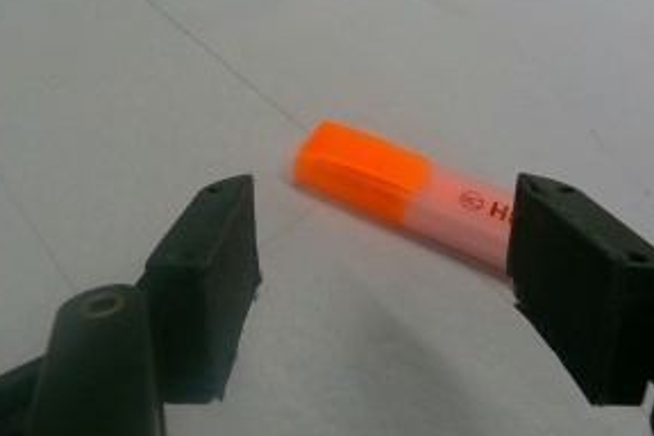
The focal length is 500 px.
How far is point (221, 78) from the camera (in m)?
0.20
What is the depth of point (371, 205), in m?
0.16
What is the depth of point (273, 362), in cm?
13.1
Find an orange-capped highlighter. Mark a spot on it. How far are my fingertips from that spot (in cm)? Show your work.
Where the fingertips would meet: pixel (378, 212), depth ≈ 11.2 cm
Orange-capped highlighter: pixel (432, 200), depth ≈ 15.1 cm
Ahead = object depth - fingertip depth = 15.1 - 11.2 = 3.9 cm
Right of the fingertips ≈ 1.9 cm
Down from the fingertips ≈ -0.1 cm
Distance = √(ahead² + right² + down²) = √(3.9² + 1.9² + (-0.1)²) = 4.3 cm
